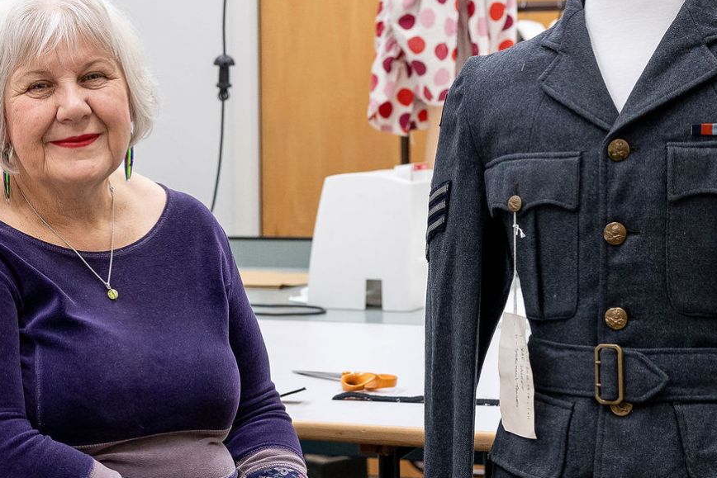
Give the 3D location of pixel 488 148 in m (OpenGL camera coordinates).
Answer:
(0.14, 0.10, -1.58)

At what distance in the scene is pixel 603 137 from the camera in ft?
4.94

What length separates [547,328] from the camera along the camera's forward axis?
155 cm

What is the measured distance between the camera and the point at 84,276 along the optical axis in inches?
65.1

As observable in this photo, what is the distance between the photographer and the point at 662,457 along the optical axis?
4.76 ft

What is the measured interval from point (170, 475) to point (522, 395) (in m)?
0.41

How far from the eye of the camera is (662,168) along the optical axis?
1.47 m

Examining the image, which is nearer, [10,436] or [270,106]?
[10,436]

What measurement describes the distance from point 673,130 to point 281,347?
1362 mm

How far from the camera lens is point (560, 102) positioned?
60.2 inches

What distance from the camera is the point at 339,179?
3.18 m

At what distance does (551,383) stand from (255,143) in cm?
424

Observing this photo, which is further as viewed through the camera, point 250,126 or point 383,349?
point 250,126

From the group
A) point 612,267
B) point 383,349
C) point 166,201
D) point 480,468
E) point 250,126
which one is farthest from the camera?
point 250,126

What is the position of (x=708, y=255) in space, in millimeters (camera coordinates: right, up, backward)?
(344, -15, -1456)

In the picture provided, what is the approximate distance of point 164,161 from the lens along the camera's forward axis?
582cm

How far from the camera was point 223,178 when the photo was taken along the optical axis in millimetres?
5730

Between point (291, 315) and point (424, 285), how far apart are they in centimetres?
33

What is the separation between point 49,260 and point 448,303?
455 mm

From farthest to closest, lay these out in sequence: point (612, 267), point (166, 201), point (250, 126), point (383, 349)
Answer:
point (250, 126) > point (383, 349) > point (166, 201) > point (612, 267)

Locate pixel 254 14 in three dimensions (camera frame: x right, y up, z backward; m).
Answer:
(-0.42, 0.89, -5.68)

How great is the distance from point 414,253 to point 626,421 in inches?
65.5

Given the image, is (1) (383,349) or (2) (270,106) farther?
(2) (270,106)
